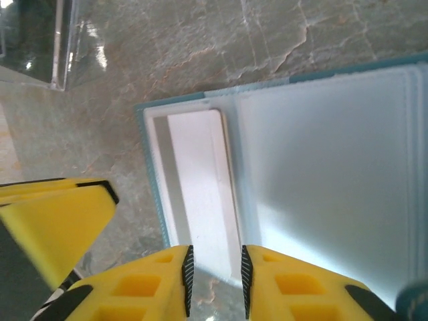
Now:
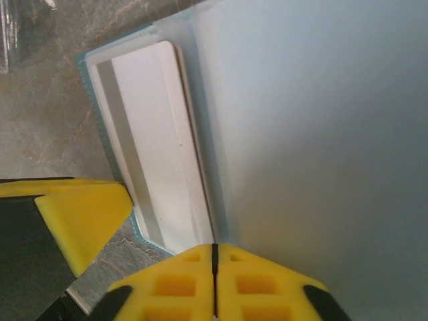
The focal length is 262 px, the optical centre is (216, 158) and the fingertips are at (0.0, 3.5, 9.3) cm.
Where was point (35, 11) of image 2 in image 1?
[105, 43]
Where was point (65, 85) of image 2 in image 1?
[126, 108]
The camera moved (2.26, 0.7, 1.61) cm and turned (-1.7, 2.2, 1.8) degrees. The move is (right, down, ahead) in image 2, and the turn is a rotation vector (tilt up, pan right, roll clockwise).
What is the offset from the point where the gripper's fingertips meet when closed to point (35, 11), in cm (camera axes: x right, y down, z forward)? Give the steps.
In image 1: (105, 43)
Lens distortion: small
Without the rotation = (105, 43) rotated by (1.7, -2.2, -1.8) degrees = (87, 35)
Disparity in x = 87 − 35 = 52 px
Pixels from centre = 87 − 216 = -129 px
Depth = (focal length × move right − pixels from centre × move ahead) ÷ disparity = (262 × 2.26 − (-129) × 1.61) ÷ 52 = (592.12 − (-207.69)) ÷ 52 = 799.81 ÷ 52 = 15.4 cm
Right of the camera = (x − centre x) × depth ÷ focal length = (35 − 216) × 15.4 ÷ 262 = -10.6 cm
Down from the camera = (y − centre y) × depth ÷ focal length = (11 − 158) × 15.4 ÷ 262 = -8.6 cm
From the fingertips = (right, down, depth) − fingertips = (-10.6, -8.6, 15.4) − (0.0, 3.5, 9.3) = (-10.6, -12.1, 6.1) cm
Between the fingers? no
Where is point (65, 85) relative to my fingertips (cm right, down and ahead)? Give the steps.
In image 1: (126, 108)
Lens distortion: small
Without the rotation = (126, 108) rotated by (1.7, -2.2, -1.8) degrees = (112, 102)
Disparity in x = 112 − 65 = 47 px
Pixels from centre = 112 − 216 = -104 px
Depth = (focal length × move right − pixels from centre × move ahead) ÷ disparity = (262 × 2.26 − (-104) × 1.61) ÷ 47 = (592.12 − (-167.44)) ÷ 47 = 759.56 ÷ 47 = 16.2 cm
Right of the camera = (x − centre x) × depth ÷ focal length = (65 − 216) × 16.2 ÷ 262 = -9.3 cm
Down from the camera = (y − centre y) × depth ÷ focal length = (85 − 158) × 16.2 ÷ 262 = -4.5 cm
From the fingertips = (right, down, depth) − fingertips = (-9.3, -4.5, 16.2) − (0.0, 3.5, 9.3) = (-9.3, -8.0, 6.9) cm
Between the fingers? no
